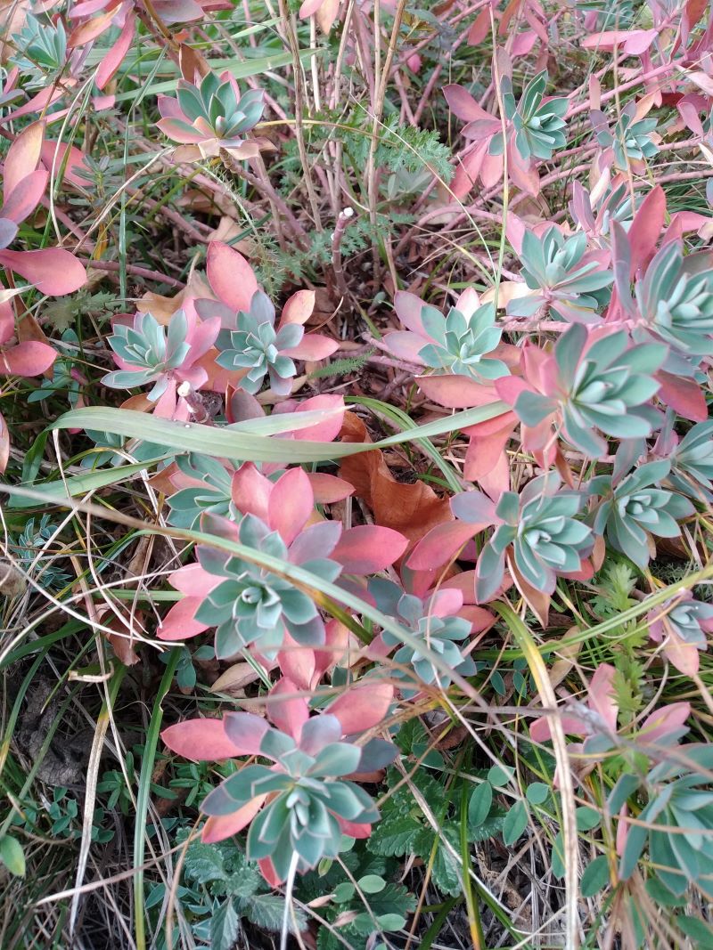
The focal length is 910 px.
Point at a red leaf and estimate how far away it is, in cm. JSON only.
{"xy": [200, 740], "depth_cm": 26.7}
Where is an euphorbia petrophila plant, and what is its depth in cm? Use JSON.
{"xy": [261, 588], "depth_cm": 25.7}
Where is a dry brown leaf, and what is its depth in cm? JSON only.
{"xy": [389, 491], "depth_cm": 31.3}
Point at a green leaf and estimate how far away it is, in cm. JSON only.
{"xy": [254, 435], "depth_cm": 27.6}
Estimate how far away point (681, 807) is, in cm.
25.0
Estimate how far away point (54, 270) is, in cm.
30.5
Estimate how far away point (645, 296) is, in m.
0.262
